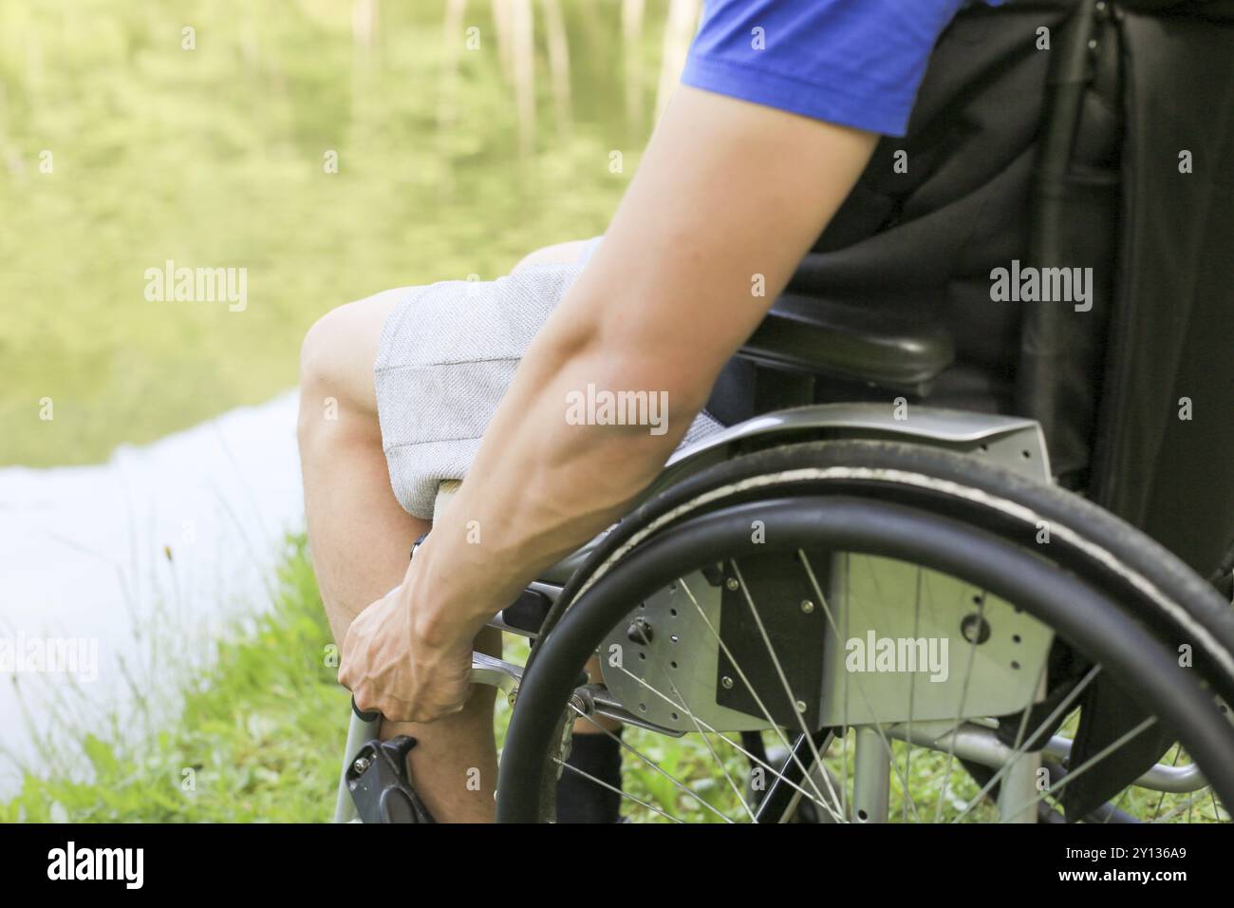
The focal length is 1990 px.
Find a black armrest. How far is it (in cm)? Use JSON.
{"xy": [850, 344], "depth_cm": 128.9}
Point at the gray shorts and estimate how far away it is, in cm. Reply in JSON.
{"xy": [460, 370], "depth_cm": 151.0}
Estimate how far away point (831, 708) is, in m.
1.373
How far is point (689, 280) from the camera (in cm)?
121.5
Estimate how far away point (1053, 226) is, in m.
1.269
